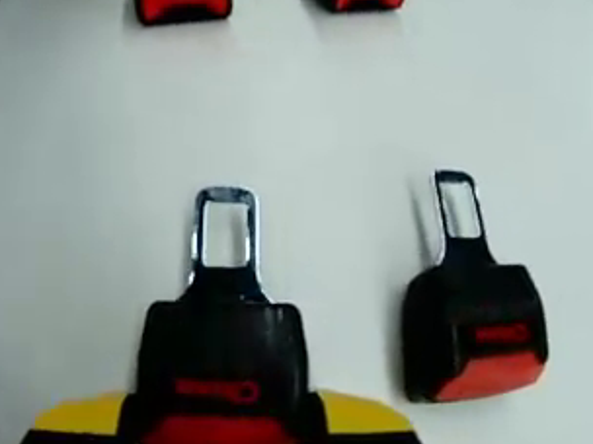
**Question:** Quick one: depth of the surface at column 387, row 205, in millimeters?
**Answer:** around 165 millimeters

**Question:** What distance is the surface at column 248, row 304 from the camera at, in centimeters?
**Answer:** around 12.4 centimeters

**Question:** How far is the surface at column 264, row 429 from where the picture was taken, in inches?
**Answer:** around 4.1 inches

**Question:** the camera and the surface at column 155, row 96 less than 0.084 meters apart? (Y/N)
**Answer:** N

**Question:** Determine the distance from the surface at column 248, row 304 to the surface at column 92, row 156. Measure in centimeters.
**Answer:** around 9.2 centimeters

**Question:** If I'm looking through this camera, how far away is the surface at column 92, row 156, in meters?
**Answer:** around 0.154 meters

